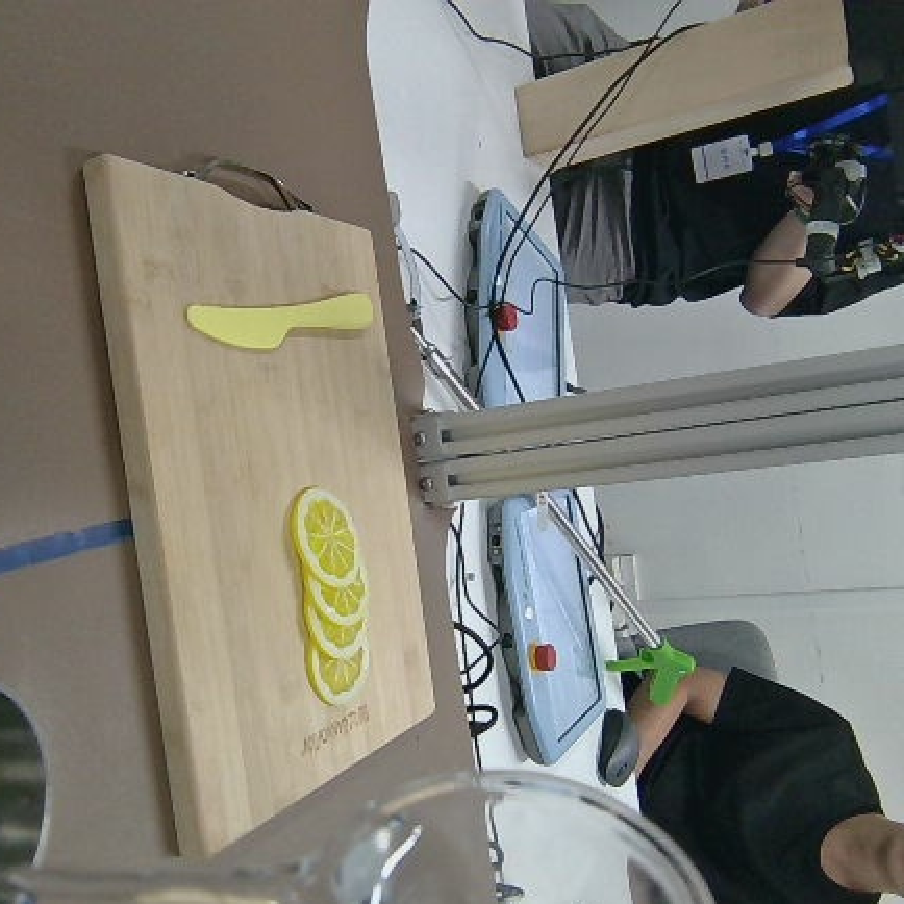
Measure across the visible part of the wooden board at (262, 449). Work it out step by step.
Real size ~ 32.3 cm
Endpoints: (226, 194), (310, 790)
Apparent size = sqrt((310 - 226)**2 + (790 - 194)**2) = 602 px
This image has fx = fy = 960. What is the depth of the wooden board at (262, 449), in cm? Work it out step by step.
Distance = focal length * real size / apparent size = 960 * 32.3 / 602 = 51.5 cm
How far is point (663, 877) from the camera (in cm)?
18.0
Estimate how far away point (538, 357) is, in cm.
113.9
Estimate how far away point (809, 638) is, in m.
2.415
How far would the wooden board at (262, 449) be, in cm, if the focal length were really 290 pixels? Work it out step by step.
Distance = focal length * real size / apparent size = 290 * 32.3 / 602 = 15.6 cm
